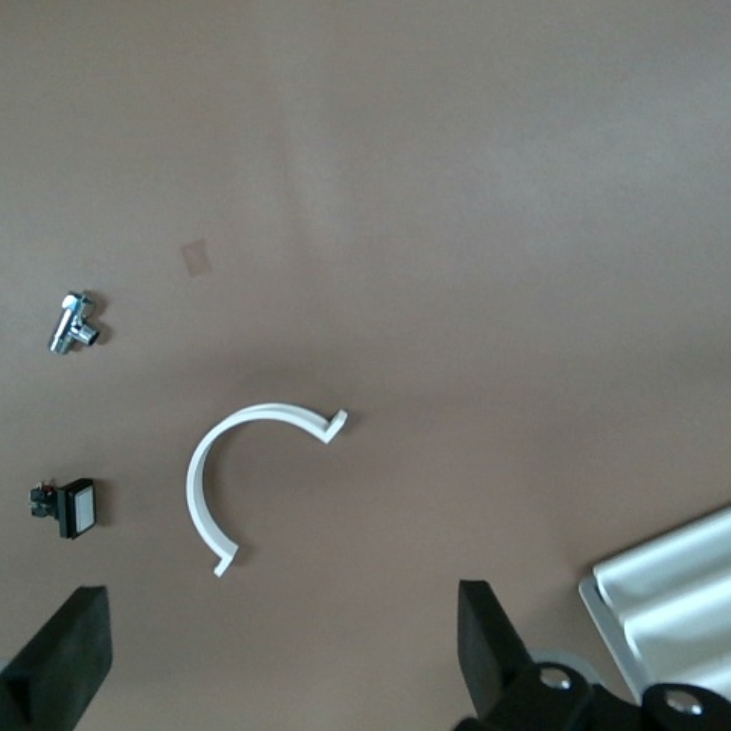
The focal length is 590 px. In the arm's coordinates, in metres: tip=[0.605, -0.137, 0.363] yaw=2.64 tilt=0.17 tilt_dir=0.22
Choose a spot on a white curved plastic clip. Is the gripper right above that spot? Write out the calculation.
White curved plastic clip: at (300, 418)
Spot straight below the gripper: (367, 358)
Error right in the picture ≈ -0.057 m
Error up in the picture ≈ -0.050 m
Picture right, in the arm's axes = (cos(yaw), sin(yaw)) = (cos(2.64), sin(2.64)) = (-0.877, 0.481)
Picture up, in the arm's axes = (-sin(yaw), cos(yaw)) = (-0.481, -0.877)
Move = error right × picture right + error up × picture up = -0.057 × (-0.877, 0.481) + (-0.050) × (-0.481, -0.877) = (0.074, 0.016) m
New position = tip + move = (0.605, -0.137) + (0.074, 0.016) = (0.679, -0.121) m
Length of the move = √(0.074² + 0.016²) = 0.076 m
Lined up (within 0.02 m)? 0.076 ≥ 0.02, so no
